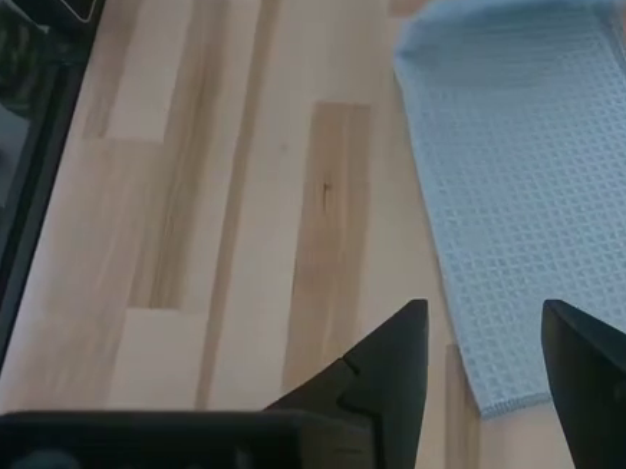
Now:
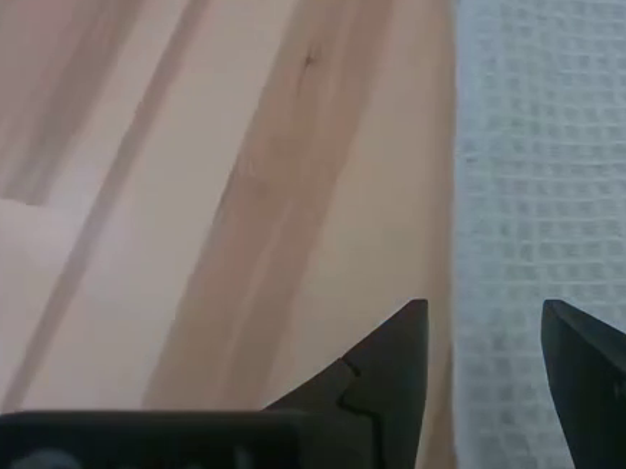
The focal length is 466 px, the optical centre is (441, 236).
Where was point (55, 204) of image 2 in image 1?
[185, 303]
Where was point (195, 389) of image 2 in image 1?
hidden
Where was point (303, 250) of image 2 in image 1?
[351, 304]
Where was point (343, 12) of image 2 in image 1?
[340, 151]
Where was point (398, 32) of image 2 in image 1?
[377, 160]
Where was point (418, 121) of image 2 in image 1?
[401, 216]
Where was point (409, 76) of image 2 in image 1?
[390, 188]
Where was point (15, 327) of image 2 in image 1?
[184, 383]
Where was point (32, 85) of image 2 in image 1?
[144, 227]
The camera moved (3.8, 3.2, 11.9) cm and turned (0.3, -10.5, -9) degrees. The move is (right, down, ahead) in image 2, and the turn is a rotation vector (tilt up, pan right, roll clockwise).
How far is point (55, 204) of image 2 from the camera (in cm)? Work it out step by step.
In image 1: (185, 303)
Lens distortion: small
Corrected for the turn = (185, 303) rotated by (-0.3, 10.5, 9) degrees = (280, 269)
Parallax in x = 280 − 55 = 225 px
Pixels from centre = 280 − 441 = -161 px
Depth = (focal length × move right − pixels from centre × move ahead) ÷ parallax = (466 × 3.8 − (-161) × 11.9) ÷ 225 = (1770.8 − (-1915.9)) ÷ 225 = 3686.7 ÷ 225 = 16.4 cm
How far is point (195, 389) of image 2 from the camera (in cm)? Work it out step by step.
In image 1: hidden, so can't triangulate
Depth ≈ 14.5 cm
